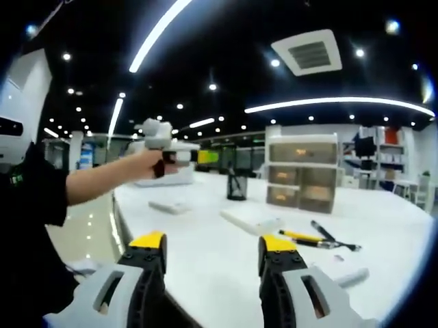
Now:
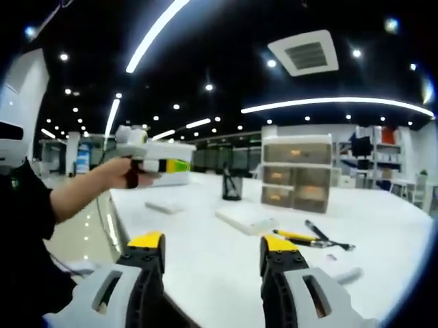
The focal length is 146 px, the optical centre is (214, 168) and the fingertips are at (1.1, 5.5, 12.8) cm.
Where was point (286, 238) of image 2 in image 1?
[292, 239]
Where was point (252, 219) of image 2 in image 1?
[257, 218]
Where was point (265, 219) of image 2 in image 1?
[271, 219]
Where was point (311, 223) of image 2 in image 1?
[316, 223]
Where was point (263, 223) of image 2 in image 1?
[269, 223]
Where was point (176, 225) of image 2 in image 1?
[180, 225]
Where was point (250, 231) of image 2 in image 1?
[256, 232]
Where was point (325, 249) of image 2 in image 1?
[332, 249]
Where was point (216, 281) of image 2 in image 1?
[218, 281]
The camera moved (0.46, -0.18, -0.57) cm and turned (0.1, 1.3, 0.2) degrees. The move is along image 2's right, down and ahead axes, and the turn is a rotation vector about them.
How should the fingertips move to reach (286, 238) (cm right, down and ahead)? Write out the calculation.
Same point in image 1: (292, 239)
Lens distortion: too large to triangulate
Estimated depth ≈ 22.6 cm
Right of the camera ≈ 13.3 cm
Down from the camera ≈ 13.1 cm
Offset = (right, down, depth) - fingertips = (13.3, 13.1, 22.6) - (1.1, 5.5, 12.8) = (12.2, 7.6, 9.8) cm
Is that point where the fingertips would close? no
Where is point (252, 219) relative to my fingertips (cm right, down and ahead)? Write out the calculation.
Same point in image 1: (257, 218)
Lens distortion: small
Without the rotation = (257, 218) rotated by (-0.1, -1.3, -0.2) degrees = (254, 218)
Disparity in x = 254 - 252 = 2 px, too small to triangulate
Estimated depth ≈ 30.6 cm
Right of the camera ≈ 8.4 cm
Down from the camera ≈ 11.3 cm
Offset = (right, down, depth) - fingertips = (8.4, 11.3, 30.6) - (1.1, 5.5, 12.8) = (7.3, 5.8, 17.8) cm
Is that point where the fingertips would close? no
